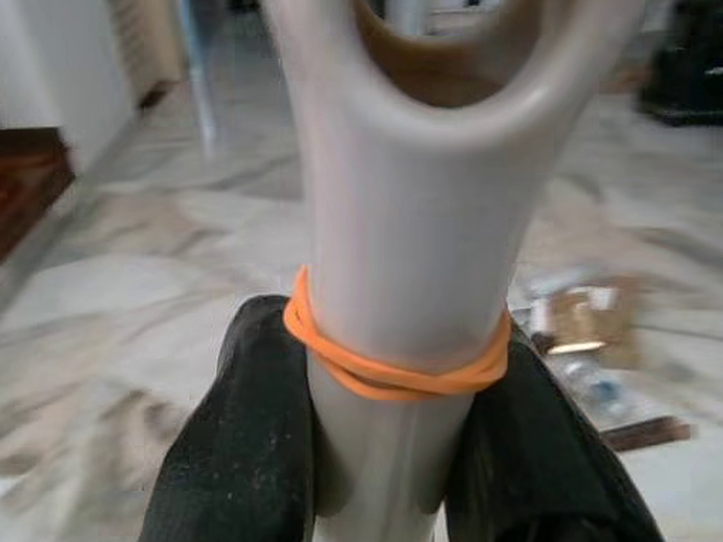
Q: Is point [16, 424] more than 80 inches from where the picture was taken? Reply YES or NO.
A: NO
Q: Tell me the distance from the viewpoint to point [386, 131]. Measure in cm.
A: Roughly 7 centimeters from the viewpoint.
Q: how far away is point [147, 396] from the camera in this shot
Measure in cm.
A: Approximately 110 centimeters.
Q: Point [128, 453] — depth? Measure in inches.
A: Close to 39 inches.
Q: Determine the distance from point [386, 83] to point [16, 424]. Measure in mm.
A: That's roughly 1217 millimeters.
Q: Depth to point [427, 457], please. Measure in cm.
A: About 7 centimeters.
